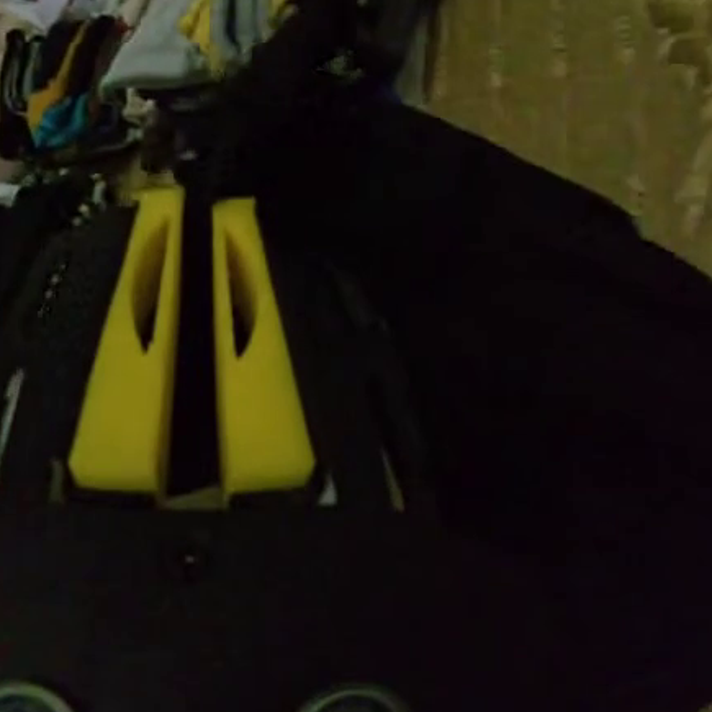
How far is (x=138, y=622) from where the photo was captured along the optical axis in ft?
0.149

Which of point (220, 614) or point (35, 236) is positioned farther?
point (35, 236)

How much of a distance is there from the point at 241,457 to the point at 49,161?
0.987 metres

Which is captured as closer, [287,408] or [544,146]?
[287,408]

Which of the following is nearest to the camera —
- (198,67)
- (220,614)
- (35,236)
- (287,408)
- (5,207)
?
(220,614)

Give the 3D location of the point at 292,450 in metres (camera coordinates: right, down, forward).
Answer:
(-0.009, 0.015, 0.071)

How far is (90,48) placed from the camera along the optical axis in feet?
1.852

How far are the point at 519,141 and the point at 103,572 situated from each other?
35.0cm

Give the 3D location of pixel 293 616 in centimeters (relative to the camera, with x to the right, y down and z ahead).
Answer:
(-0.5, 3.1, 5.2)

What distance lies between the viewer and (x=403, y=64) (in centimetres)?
31.0

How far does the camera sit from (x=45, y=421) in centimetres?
6.0

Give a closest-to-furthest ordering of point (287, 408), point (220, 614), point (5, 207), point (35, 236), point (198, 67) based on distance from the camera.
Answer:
1. point (220, 614)
2. point (287, 408)
3. point (198, 67)
4. point (35, 236)
5. point (5, 207)

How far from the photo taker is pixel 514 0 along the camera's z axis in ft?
1.024

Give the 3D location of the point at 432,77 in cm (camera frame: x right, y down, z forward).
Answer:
(8.1, -23.3, 36.0)

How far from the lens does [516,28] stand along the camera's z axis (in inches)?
12.26

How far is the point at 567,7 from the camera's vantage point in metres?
0.284

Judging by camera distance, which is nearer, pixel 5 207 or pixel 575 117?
pixel 575 117

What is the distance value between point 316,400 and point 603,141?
0.969 feet

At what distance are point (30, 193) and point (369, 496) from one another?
91.4 cm

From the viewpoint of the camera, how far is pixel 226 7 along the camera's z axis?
0.233m

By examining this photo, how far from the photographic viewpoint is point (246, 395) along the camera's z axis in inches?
2.94

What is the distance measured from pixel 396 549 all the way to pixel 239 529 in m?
0.020

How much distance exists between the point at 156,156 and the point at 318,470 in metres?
0.712
